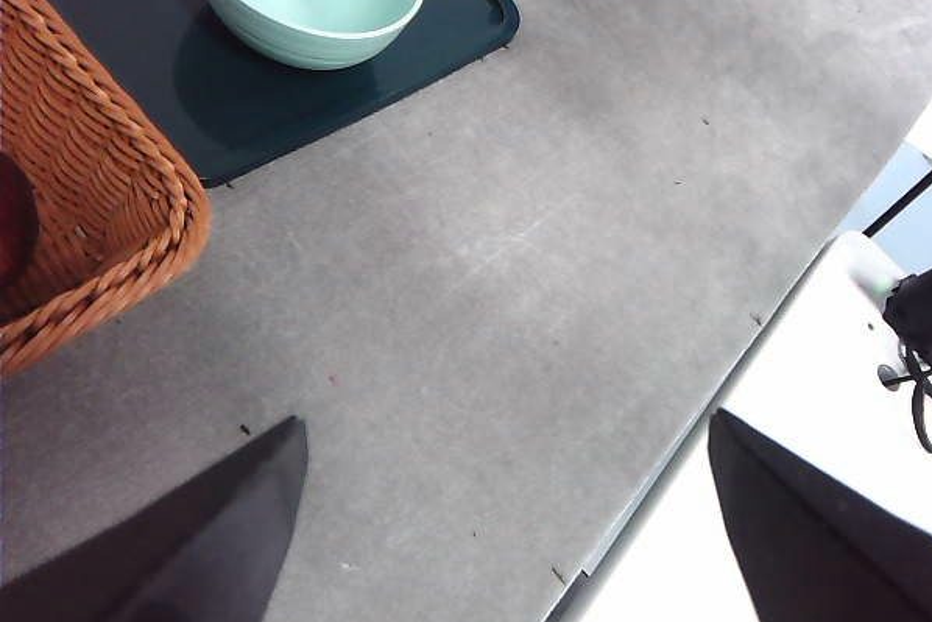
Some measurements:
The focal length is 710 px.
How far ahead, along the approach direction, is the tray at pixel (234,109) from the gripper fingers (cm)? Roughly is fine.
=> Looks like 27 centimeters.
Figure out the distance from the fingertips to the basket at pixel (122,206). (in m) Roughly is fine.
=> Roughly 0.24 meters.
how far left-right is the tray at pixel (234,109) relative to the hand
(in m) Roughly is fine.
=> Maybe 0.15 meters to the left.
